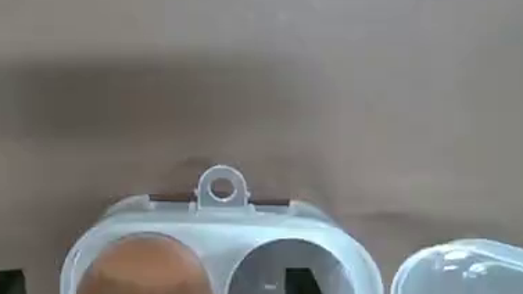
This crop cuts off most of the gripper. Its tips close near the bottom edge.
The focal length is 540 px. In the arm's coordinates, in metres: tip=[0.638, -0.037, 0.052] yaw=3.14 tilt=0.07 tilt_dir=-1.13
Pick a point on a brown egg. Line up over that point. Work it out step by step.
Brown egg: at (147, 293)
Going straight down, the gripper lands at: (160, 276)
Gap right in the image ≈ -0.003 m
Gap up in the image ≈ -0.004 m
Image right, in the arm's axes = (cos(yaw), sin(yaw)) = (cos(3.14), sin(3.14)) = (-1.000, 0.002)
Image up, in the arm's axes = (-sin(yaw), cos(yaw)) = (-0.002, -1.000)
Move = gap right · image right + gap up · image up = -0.003 · (-1.000, 0.002) + (-0.004) · (-0.002, -1.000) = (0.003, 0.004) m
Goal = tip + move = (0.638, -0.037) + (0.003, 0.004) = (0.641, -0.033) m
Length of the move = √(0.003² + 0.004²) = 0.005 m
Lined up already (within 0.02 m)? 0.005 < 0.02, so yes
